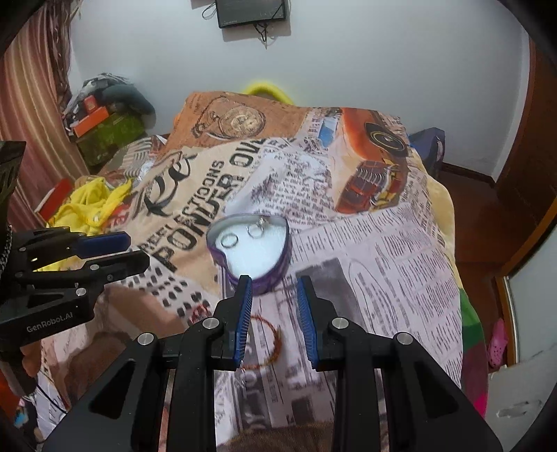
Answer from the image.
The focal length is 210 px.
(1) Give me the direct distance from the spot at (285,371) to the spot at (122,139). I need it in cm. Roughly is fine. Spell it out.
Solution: One hundred seventy-three centimetres
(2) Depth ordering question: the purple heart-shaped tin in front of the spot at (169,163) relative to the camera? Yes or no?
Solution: Yes
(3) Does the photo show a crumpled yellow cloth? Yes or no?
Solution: Yes
